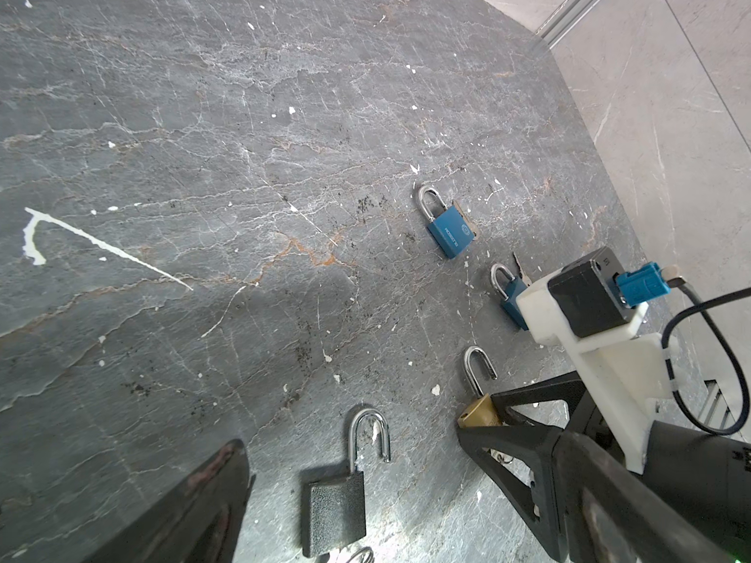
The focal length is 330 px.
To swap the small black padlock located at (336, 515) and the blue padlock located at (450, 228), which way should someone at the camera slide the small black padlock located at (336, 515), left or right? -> Right.
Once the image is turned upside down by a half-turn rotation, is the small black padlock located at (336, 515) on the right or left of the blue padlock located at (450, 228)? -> Right.
